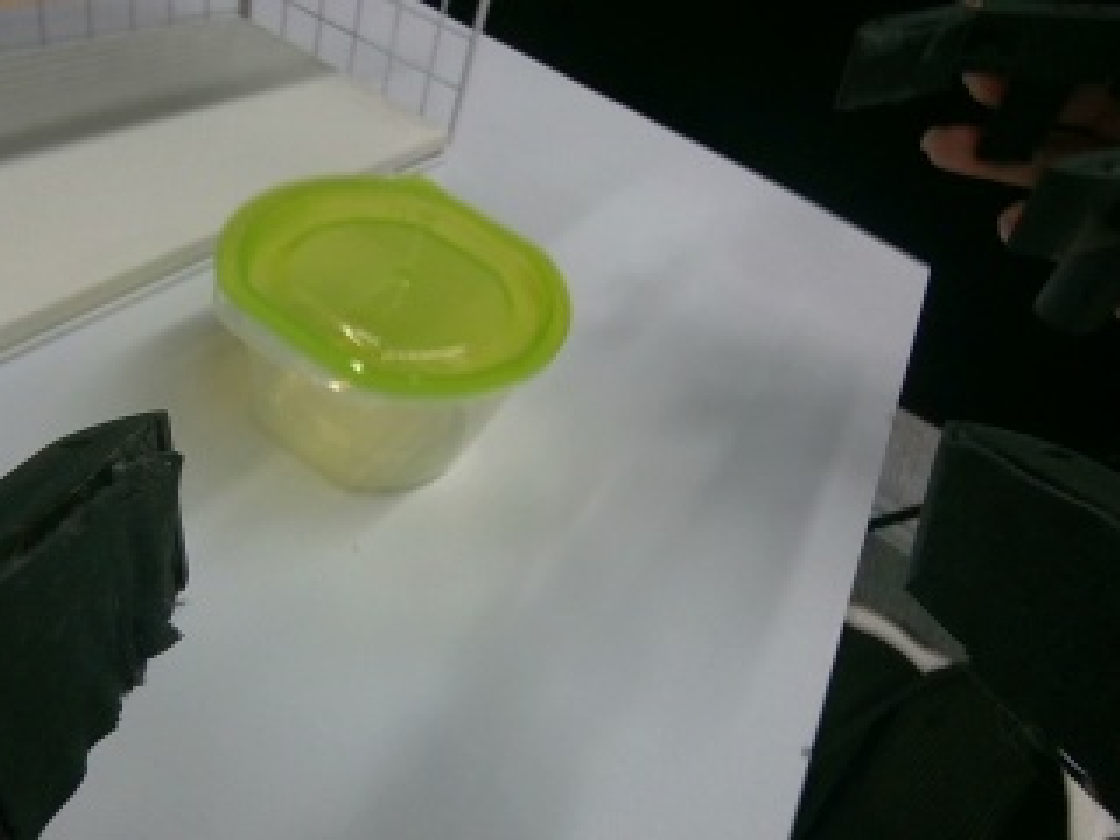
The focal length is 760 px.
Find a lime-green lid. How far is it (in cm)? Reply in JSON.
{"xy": [400, 288], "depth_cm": 22.8}
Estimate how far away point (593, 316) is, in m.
0.352
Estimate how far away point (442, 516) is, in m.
0.244
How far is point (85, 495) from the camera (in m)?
0.069
